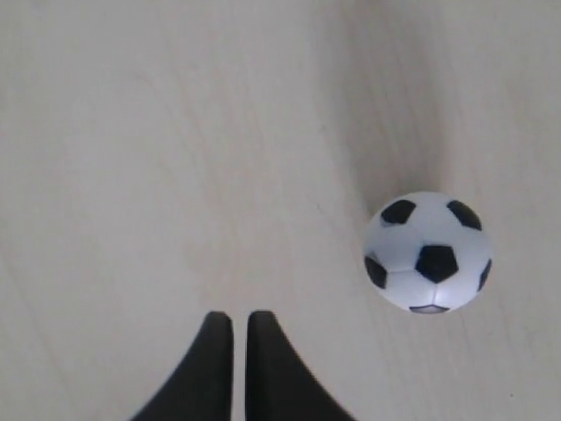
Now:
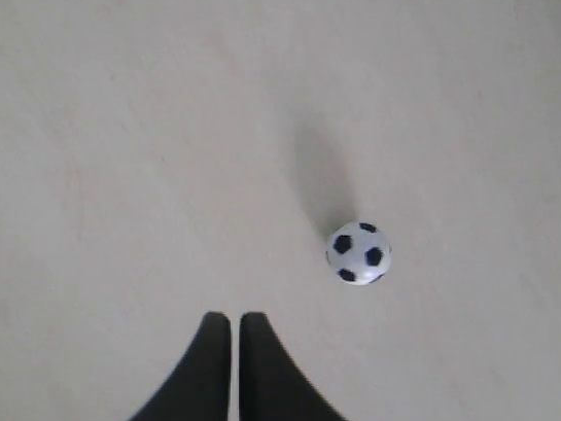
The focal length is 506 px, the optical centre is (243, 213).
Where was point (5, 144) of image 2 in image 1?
[142, 201]
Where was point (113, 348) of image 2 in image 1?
out of view
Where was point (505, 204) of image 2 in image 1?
out of view
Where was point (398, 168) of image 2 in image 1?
out of view
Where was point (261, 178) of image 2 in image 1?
[527, 336]
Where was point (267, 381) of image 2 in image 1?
on the gripper
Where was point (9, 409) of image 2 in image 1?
out of view
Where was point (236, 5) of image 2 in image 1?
out of view
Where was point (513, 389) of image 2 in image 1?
out of view
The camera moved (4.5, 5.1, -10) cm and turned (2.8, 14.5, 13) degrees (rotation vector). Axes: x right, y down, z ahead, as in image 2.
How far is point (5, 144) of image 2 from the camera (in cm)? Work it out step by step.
In image 1: (142, 201)
Lens distortion: small
With the camera's turn undone = (142, 201) rotated by (-2.8, -14.5, -13) degrees = (2, 266)
Shift in y = 266 − 144 = 122 px
Pixels from centre = 266 − 213 = 53 px
Depth = (focal length × move down − pixels from centre × move ahead) ÷ shift = (506 × 5.1 − 53 × (-10)) ÷ 122 = (2580.6 − (-530)) ÷ 122 = 3110.6 ÷ 122 = 25.5 cm
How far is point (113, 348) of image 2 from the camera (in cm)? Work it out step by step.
In image 1: out of view, so can't triangulate
Estimated depth ≈ 28.2 cm
